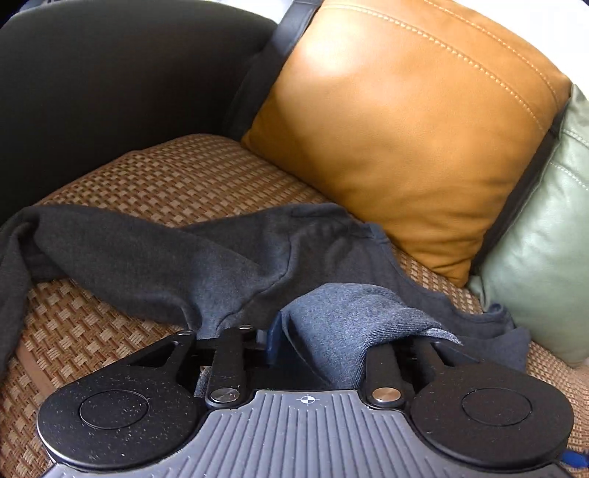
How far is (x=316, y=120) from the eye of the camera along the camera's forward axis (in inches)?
13.75

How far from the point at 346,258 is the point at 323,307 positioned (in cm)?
18.5

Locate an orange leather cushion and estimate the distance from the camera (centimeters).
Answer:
(405, 121), 29.4 centimeters

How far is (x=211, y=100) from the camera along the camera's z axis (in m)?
0.417

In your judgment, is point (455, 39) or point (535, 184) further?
point (535, 184)

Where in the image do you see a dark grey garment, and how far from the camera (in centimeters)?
(184, 257), 20.5 centimeters

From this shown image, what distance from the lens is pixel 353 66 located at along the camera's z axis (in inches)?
11.59

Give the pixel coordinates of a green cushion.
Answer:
(545, 239)

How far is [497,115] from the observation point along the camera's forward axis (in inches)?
9.42

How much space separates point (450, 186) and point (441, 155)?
0.040 metres

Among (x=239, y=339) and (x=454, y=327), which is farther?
(x=454, y=327)

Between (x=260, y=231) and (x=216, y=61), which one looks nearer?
(x=260, y=231)

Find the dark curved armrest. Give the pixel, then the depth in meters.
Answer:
(110, 74), 0.220 meters

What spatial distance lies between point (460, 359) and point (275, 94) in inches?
16.18

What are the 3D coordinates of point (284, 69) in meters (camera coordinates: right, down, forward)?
(-0.027, -0.270, 0.350)

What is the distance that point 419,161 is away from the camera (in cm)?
30.4

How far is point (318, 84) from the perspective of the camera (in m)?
0.327

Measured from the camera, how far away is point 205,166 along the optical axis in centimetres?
34.6

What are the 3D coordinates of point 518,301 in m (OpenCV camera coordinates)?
(0.332, 0.079, 0.325)

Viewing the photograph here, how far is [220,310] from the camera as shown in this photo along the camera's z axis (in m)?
0.176

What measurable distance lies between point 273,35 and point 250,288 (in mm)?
501
